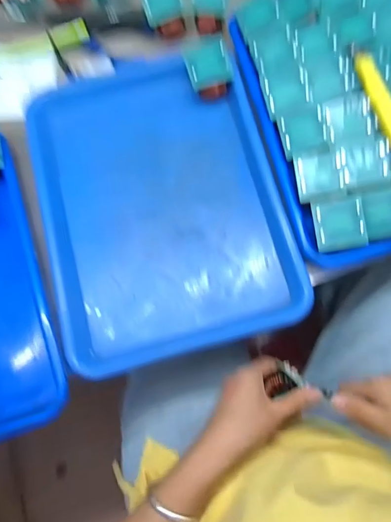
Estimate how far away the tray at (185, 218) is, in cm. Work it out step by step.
Edges: (124, 65), (204, 348)
Actual span ≈ 32.1 cm
Span in pixels = √((204 − 124)² + (348 − 65)²) = 294 px
Focal length ≈ 390 px
Depth = focal length × actual span / span in pixels = 390 × 32.1 / 294 = 42.6 cm
